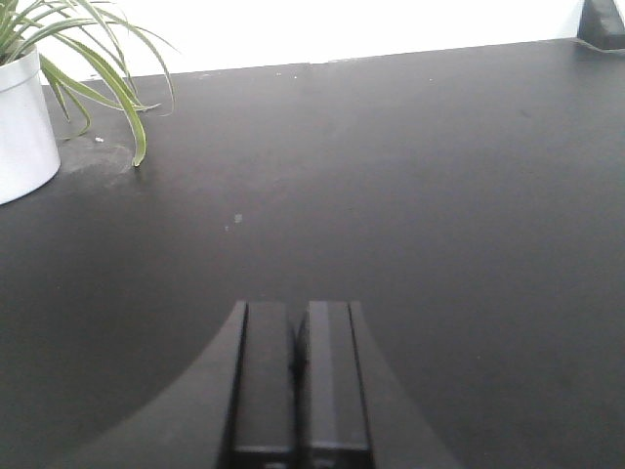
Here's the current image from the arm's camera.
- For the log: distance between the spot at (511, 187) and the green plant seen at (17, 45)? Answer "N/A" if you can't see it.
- ~494 mm
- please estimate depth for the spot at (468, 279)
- ~334 mm
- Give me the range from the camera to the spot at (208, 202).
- ~459 mm
